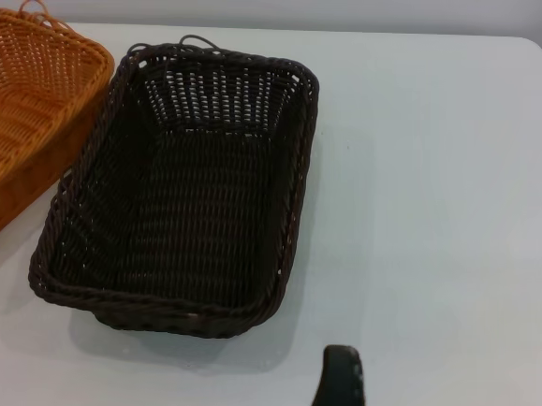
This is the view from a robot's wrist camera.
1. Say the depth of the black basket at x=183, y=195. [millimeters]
about 596 mm
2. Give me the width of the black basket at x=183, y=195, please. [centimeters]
about 21.0 cm
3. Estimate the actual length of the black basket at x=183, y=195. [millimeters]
about 297 mm
